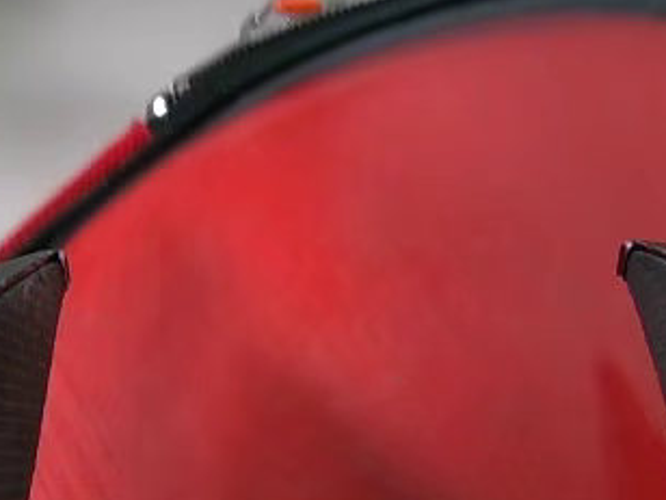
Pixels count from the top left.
Find the depth of pixel [7, 137].
Options: 8.5 cm | 18.6 cm
Answer: 18.6 cm
Let me know the depth of pixel [552, 466].
Options: 20.7 cm | 9.7 cm
Answer: 9.7 cm
Tell me the distance from the viewpoint to pixel [355, 37].
Options: 15.2 cm | 10.8 cm
Answer: 15.2 cm
Between pixel [163, 260] and pixel [641, 282], which is at greater depth?
Options: pixel [641, 282] | pixel [163, 260]
Answer: pixel [163, 260]
Quick one: depth of pixel [656, 312]?
Options: 20.8 cm | 9.7 cm | 44.7 cm
Answer: 9.7 cm
how far is it pixel [552, 466] to pixel [656, 312]
Answer: 2.0 cm
